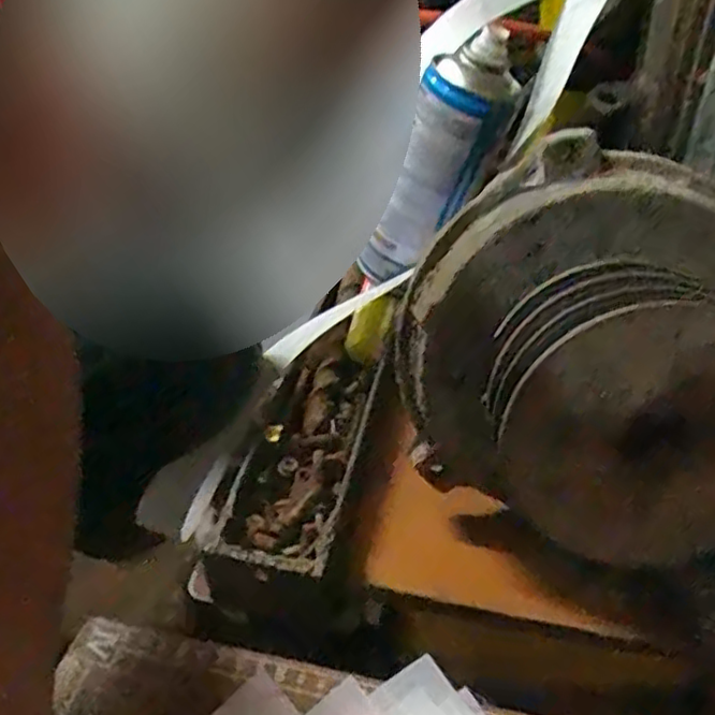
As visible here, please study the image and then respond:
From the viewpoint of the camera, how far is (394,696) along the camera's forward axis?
12.84 inches

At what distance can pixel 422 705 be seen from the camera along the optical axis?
324 mm

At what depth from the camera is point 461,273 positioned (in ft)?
1.078

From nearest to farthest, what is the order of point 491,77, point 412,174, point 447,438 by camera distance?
point 447,438
point 491,77
point 412,174

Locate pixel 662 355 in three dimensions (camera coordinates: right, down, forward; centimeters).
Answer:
(11.4, -0.1, 26.9)

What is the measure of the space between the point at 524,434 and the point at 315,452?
0.459 ft

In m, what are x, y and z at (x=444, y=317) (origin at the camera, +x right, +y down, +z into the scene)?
(0.041, -0.019, 0.339)

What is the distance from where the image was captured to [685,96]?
0.509 metres

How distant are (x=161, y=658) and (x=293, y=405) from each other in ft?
0.617

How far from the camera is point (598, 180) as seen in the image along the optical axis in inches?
12.64

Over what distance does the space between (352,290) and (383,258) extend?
3.7 cm

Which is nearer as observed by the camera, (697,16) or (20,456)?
(20,456)

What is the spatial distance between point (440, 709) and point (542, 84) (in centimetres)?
41.7

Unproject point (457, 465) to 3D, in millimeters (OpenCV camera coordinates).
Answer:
(55, 59, 391)

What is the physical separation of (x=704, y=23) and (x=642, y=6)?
74mm

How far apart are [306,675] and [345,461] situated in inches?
4.74

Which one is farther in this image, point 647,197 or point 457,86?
point 457,86

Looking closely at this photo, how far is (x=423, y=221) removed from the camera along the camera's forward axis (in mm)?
507

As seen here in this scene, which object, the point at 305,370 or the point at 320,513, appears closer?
the point at 320,513

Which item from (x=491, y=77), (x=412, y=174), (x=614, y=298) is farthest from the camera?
(x=412, y=174)

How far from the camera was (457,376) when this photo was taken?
0.352 meters

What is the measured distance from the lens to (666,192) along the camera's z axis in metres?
0.326

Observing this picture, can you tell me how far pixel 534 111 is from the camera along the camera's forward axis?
521 millimetres
